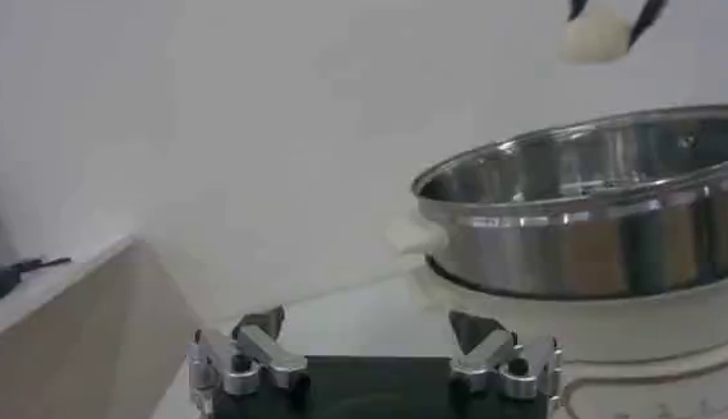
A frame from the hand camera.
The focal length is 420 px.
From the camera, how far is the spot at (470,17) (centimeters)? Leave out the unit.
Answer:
65.9
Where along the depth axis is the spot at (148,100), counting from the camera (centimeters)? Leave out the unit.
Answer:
67.2
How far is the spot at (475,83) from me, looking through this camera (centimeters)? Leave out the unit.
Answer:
68.6
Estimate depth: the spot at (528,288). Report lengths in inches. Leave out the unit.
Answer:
11.7
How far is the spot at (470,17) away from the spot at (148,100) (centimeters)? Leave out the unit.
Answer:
53.0
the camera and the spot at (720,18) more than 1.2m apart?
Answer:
no
